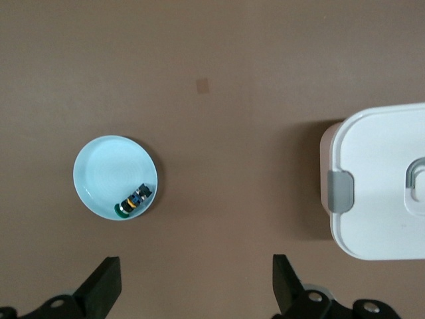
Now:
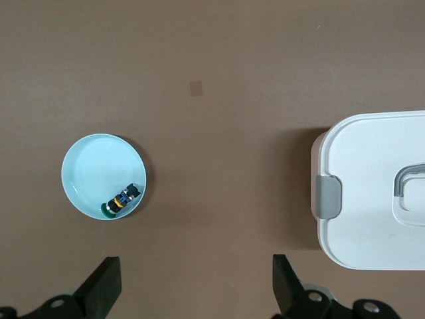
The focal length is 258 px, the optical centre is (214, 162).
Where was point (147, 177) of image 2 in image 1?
[157, 176]
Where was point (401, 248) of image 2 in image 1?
[413, 239]
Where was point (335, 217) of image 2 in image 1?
[348, 211]
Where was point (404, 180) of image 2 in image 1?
[415, 172]
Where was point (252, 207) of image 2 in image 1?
[262, 201]
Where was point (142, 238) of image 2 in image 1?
[156, 236]
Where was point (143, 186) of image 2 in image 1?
[154, 186]
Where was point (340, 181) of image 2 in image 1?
[352, 175]
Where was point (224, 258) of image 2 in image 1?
[236, 252]
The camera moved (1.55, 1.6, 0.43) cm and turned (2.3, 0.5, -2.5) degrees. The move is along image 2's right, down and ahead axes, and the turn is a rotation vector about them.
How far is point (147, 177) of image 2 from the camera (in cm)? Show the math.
In image 1: (157, 176)
Lens distortion: small
With the camera's turn undone = (157, 176) rotated by (-2.3, -0.5, 2.5) degrees = (154, 184)
Disparity in x = 154 - 147 = 7 px, too small to triangulate
Depth ~ 55.4 cm
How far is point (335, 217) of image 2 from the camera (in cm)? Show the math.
In image 1: (348, 211)
Lens distortion: small
With the camera's turn undone = (348, 211) rotated by (-2.3, -0.5, 2.5) degrees = (344, 227)
Disparity in y = 227 - 217 = 10 px
Pixels from centre = 227 - 162 = 65 px
Depth = (focal length * move down - pixels from centre * move ahead) / disparity = (258 * 1.6 - 65 * 0.43) / 10 = (412.8 - 27.95) / 10 = 384.85 / 10 = 38.5 cm
